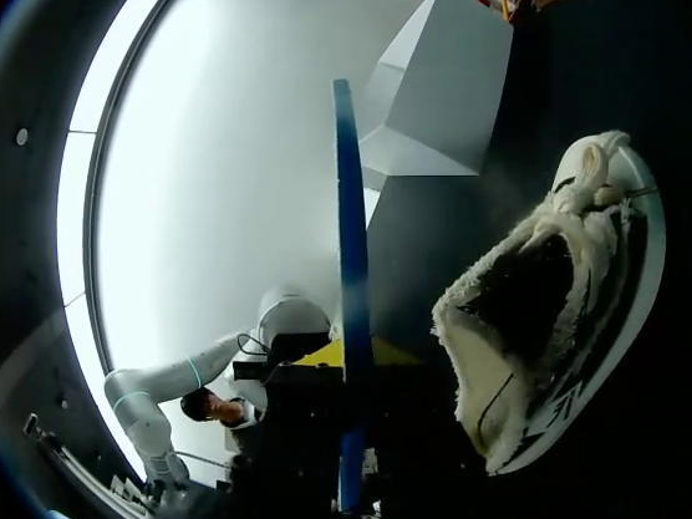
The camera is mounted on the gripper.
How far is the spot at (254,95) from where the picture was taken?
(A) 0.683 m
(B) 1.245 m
B
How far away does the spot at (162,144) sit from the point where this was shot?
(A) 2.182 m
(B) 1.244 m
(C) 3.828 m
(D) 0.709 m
B
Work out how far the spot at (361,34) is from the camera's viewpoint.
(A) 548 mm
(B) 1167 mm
B
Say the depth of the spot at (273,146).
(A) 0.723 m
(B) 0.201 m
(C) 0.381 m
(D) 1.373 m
D
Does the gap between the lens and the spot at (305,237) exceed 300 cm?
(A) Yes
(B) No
B
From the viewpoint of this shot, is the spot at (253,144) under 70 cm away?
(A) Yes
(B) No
B
